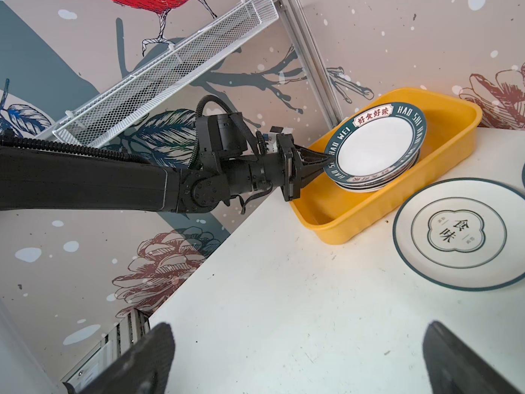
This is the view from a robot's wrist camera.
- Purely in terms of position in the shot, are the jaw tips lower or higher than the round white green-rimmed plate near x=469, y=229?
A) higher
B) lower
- B
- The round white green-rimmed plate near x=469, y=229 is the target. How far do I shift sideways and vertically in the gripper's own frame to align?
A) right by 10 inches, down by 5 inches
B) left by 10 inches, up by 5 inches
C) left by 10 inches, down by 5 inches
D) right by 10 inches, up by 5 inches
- A
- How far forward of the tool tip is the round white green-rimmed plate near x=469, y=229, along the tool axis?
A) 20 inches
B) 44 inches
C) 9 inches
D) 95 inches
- C
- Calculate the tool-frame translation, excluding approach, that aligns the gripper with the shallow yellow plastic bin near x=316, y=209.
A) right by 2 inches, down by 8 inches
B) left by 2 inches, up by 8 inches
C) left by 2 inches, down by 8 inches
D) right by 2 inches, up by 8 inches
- A
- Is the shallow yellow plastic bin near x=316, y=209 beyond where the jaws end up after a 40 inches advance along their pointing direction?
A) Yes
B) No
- B
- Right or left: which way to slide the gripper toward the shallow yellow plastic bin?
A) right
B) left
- A
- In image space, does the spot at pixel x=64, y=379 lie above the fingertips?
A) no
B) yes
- A
